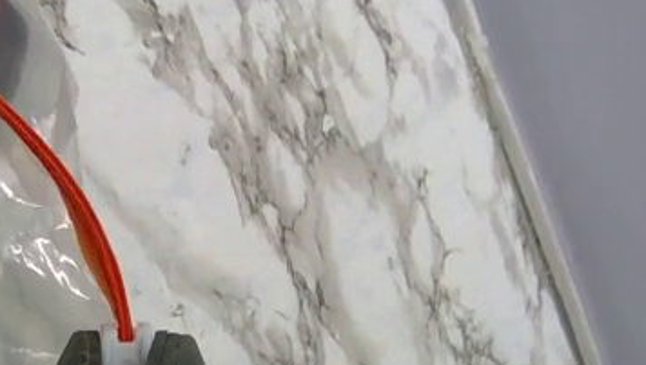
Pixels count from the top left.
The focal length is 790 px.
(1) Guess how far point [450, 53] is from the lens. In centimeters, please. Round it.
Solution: 56 cm
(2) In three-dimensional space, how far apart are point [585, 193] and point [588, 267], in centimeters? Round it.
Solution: 6 cm
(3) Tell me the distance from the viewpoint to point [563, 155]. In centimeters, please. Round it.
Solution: 60 cm
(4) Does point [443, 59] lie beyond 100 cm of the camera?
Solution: no
